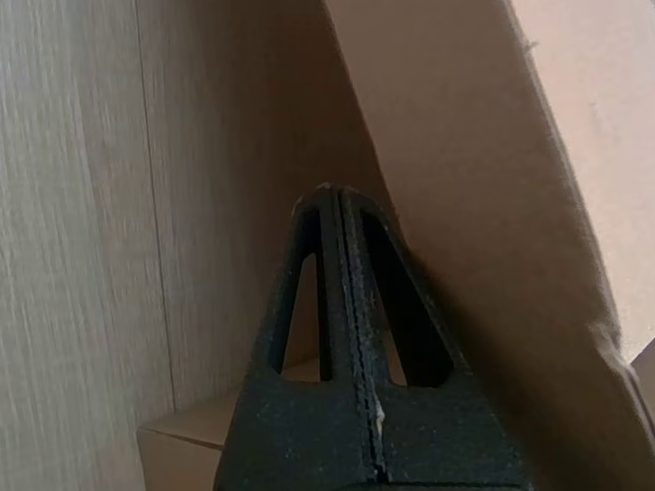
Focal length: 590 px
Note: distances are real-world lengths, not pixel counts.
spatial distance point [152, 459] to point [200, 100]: 13.4 centimetres
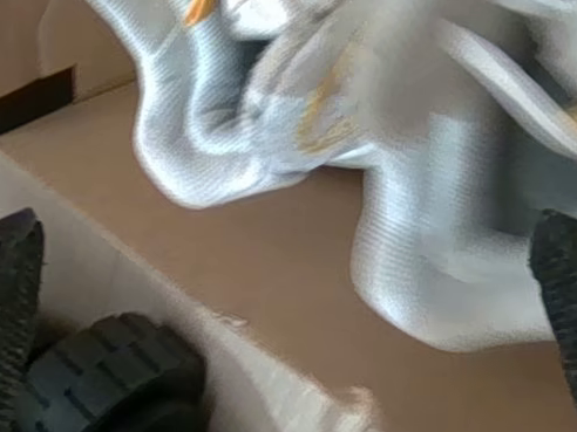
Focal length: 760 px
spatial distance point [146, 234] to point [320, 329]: 7.5 centimetres
